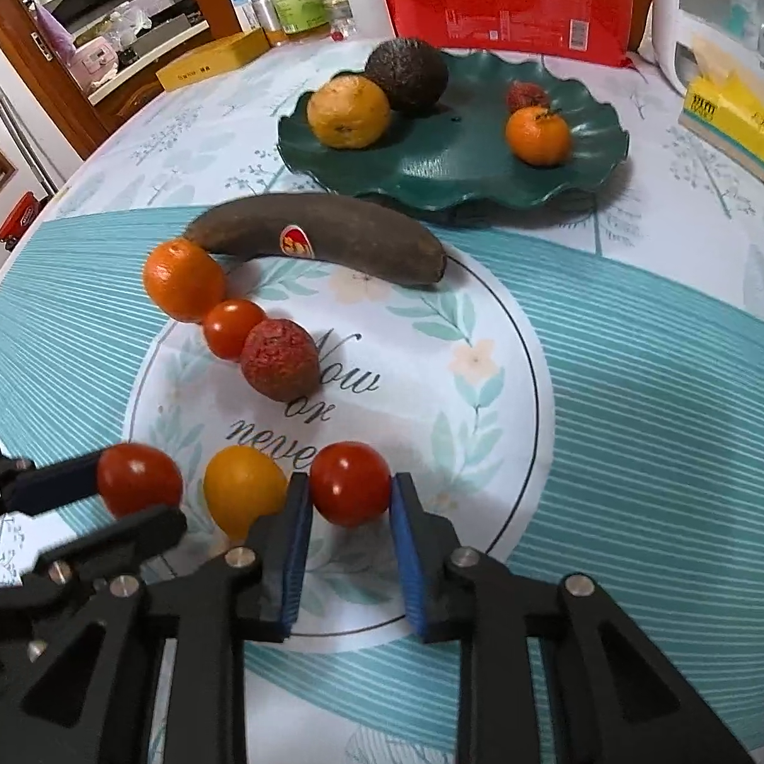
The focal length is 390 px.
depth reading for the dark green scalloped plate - 0.202 metres.
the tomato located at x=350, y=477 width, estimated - 0.025 metres.
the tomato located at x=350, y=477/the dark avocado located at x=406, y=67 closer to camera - The tomato.
